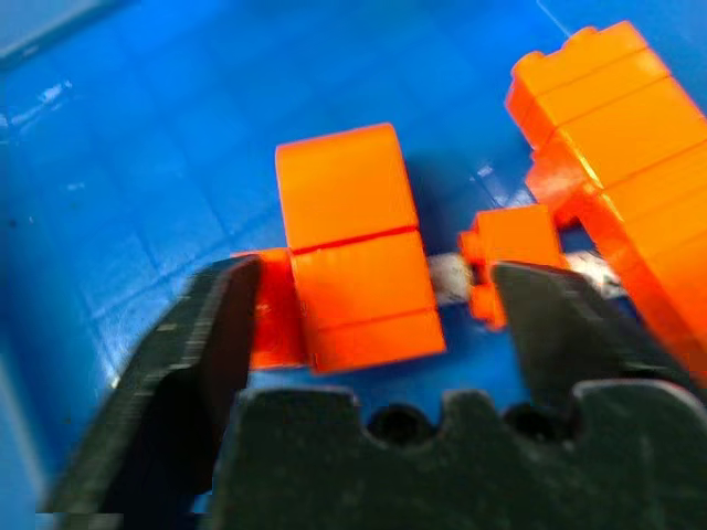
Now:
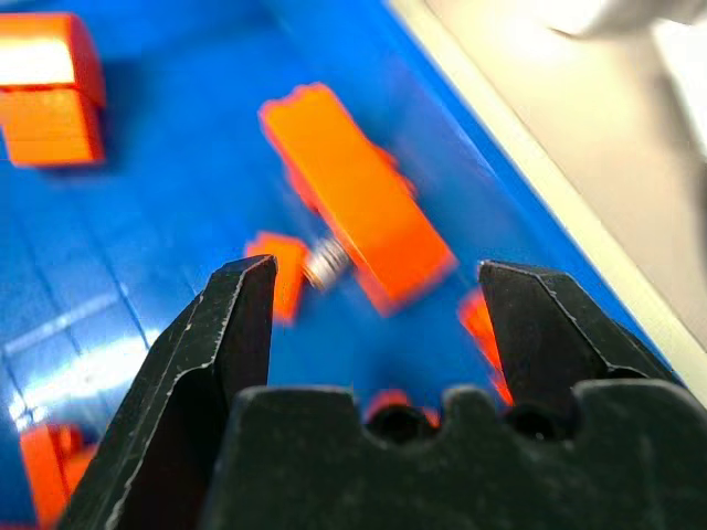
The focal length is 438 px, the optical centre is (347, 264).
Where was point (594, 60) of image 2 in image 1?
out of view
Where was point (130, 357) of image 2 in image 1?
hidden
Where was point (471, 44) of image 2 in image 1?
out of view
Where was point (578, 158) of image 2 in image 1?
out of view
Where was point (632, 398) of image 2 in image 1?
on the gripper
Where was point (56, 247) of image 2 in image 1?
hidden
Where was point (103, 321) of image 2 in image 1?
hidden
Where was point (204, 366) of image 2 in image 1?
on the gripper
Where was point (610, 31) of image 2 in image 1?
out of view
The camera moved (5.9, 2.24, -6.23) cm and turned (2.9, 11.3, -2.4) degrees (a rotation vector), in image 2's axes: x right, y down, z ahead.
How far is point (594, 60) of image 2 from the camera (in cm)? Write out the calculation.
Match in image 1: out of view, so can't triangulate
Depth ~ 25.1 cm
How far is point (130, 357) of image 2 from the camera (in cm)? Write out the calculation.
Match in image 1: hidden, so can't triangulate
Depth ~ 16.5 cm
